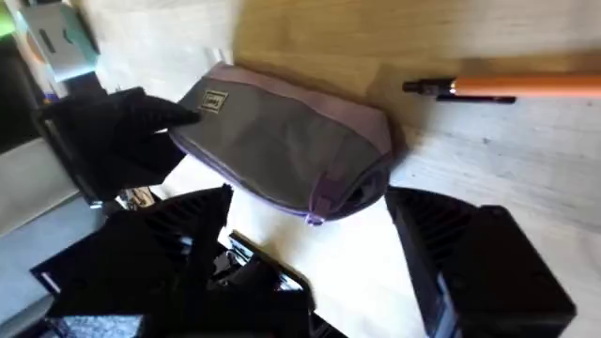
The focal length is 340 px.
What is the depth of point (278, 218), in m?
0.473
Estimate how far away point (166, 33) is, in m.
0.456
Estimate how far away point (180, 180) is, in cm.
72.3
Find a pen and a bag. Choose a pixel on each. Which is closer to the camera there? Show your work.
Pen: at (498, 89), depth ≈ 18.7 cm
Bag: at (295, 142), depth ≈ 24.7 cm
Comparison: 18.7 < 24.7
Answer: pen
